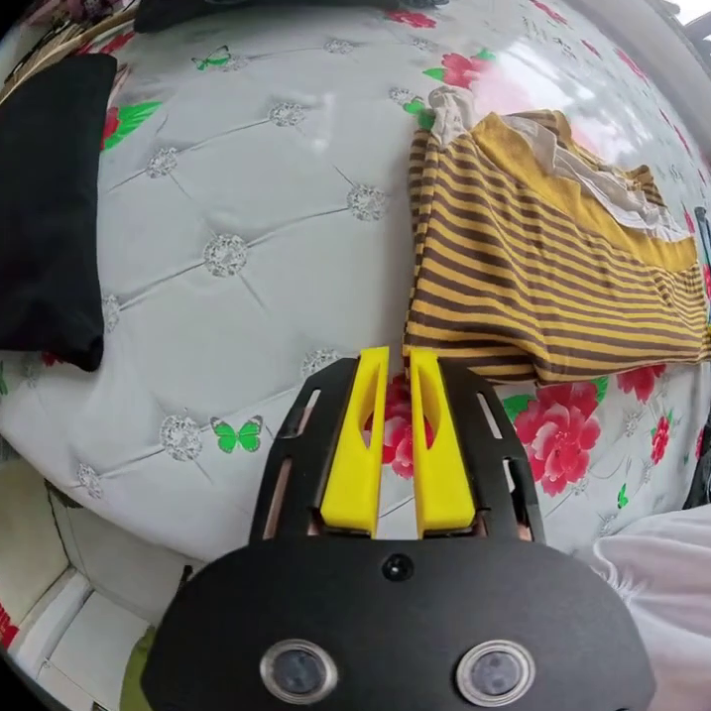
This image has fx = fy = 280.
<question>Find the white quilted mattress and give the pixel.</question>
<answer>241,165</answer>
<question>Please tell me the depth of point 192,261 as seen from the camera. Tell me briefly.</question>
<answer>Point 192,261 sits about 17.1 cm away.</answer>
